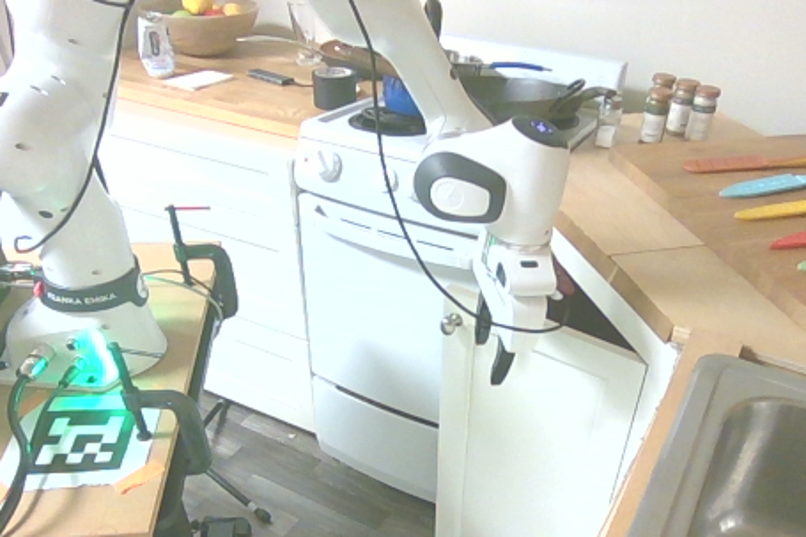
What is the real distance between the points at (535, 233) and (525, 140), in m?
0.112
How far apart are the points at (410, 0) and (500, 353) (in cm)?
42.7
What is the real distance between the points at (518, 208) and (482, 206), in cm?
4.2
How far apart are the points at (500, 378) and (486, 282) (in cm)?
13.4
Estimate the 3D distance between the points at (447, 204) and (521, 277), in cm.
12.2
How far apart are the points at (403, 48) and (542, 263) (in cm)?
29.5
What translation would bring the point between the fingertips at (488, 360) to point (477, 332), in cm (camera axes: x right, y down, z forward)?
-1.5, -4.2, 1.2
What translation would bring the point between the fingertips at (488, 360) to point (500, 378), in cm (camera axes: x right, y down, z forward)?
1.5, 2.5, -4.1
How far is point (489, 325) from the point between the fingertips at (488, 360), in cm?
5.3
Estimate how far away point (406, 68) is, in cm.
82.5
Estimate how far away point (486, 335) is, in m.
1.031
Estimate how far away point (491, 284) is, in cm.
92.7
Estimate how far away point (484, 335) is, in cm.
103.0
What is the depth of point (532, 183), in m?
0.787
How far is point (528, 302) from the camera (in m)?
0.840
